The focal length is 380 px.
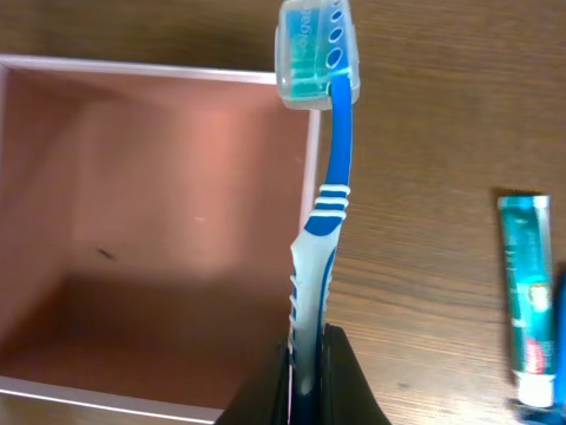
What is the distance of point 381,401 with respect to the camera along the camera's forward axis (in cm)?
28.8

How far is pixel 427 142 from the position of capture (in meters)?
0.286

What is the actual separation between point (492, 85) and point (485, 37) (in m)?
0.037

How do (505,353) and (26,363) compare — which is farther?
(505,353)

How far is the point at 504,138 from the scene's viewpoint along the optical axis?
280mm

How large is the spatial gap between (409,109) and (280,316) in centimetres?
18.7

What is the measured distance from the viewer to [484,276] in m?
0.280

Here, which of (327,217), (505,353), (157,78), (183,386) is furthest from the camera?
(505,353)

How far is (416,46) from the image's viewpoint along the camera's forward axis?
11.31 inches

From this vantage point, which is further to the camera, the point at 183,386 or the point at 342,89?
the point at 183,386

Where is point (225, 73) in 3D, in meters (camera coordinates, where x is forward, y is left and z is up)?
(0.209, 0.031, 0.076)

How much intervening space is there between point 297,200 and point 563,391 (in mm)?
229

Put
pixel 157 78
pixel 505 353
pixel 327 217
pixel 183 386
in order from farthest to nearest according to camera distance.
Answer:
pixel 505 353
pixel 183 386
pixel 157 78
pixel 327 217

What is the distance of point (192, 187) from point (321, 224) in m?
0.233

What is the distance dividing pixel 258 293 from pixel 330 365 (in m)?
0.229

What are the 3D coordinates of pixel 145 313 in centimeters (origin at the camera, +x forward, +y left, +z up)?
(30.5, 10.9, -8.0)

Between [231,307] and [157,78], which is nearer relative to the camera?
[157,78]

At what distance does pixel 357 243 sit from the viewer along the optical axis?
0.290m

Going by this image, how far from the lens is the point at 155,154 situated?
305 mm

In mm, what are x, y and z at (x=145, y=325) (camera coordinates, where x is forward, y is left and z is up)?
(305, 109, -89)

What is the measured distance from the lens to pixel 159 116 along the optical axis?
303 millimetres

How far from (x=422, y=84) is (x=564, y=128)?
10.8 centimetres

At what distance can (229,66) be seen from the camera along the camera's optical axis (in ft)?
0.991
